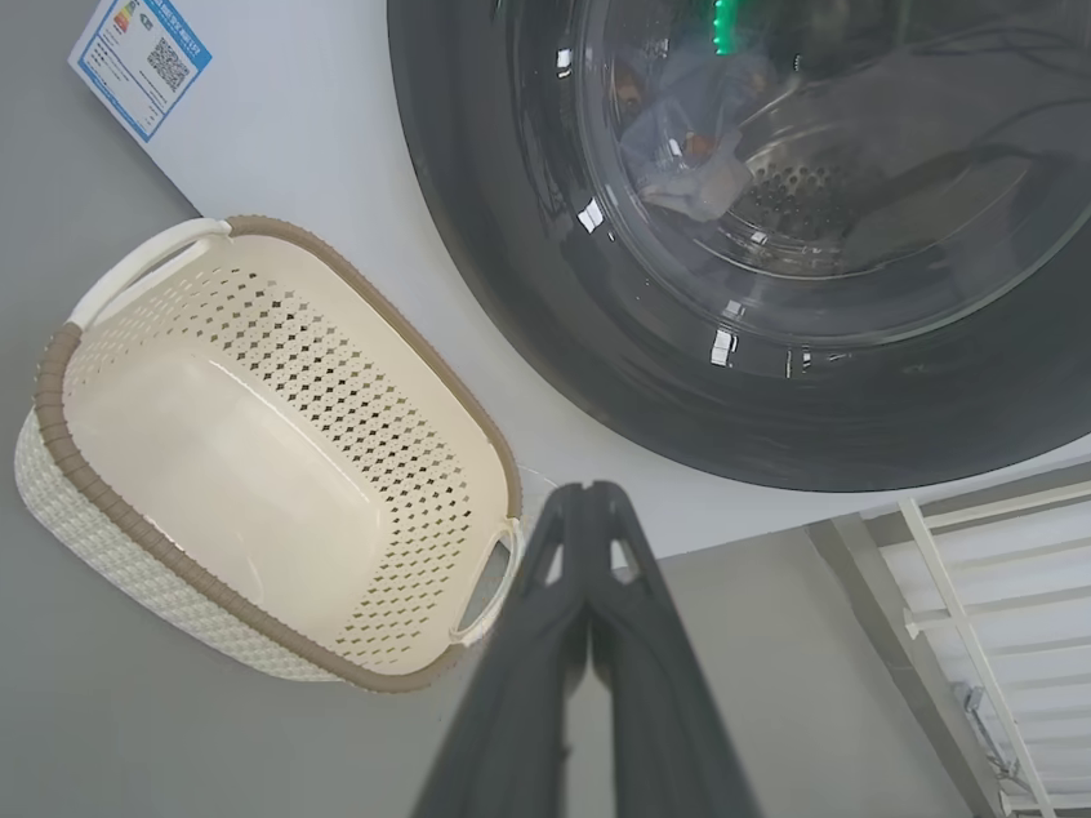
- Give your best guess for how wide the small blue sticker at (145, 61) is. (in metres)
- 0.071 metres
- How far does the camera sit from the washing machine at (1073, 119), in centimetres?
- 29.4 centimetres
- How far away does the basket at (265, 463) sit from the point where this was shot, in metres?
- 0.477 metres
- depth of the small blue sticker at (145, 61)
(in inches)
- 16.0 inches
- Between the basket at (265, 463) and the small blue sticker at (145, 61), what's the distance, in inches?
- 11.4 inches
